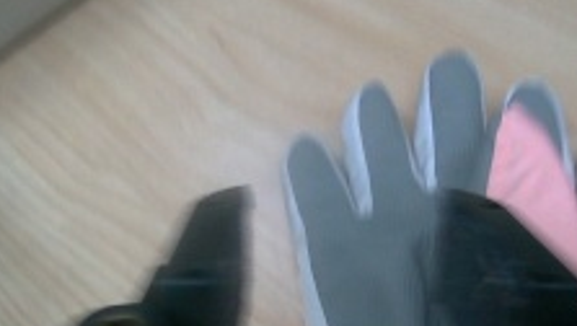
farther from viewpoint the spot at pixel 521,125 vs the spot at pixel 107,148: spot at pixel 107,148
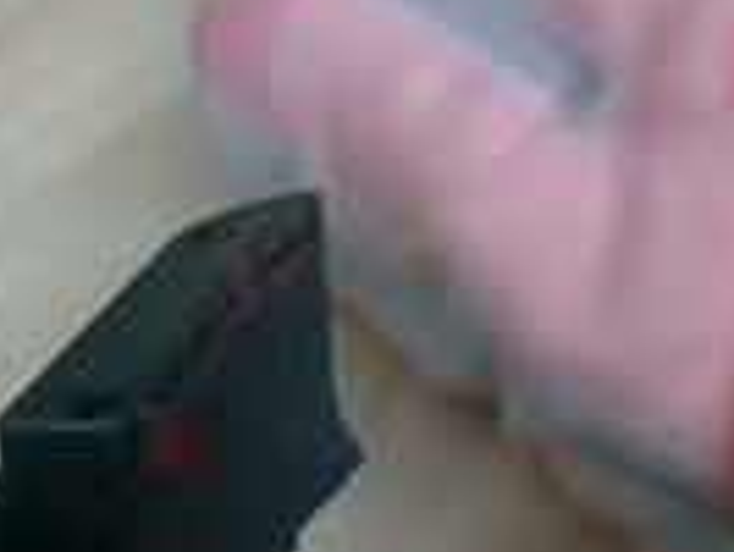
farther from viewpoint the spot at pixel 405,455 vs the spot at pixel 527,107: spot at pixel 405,455
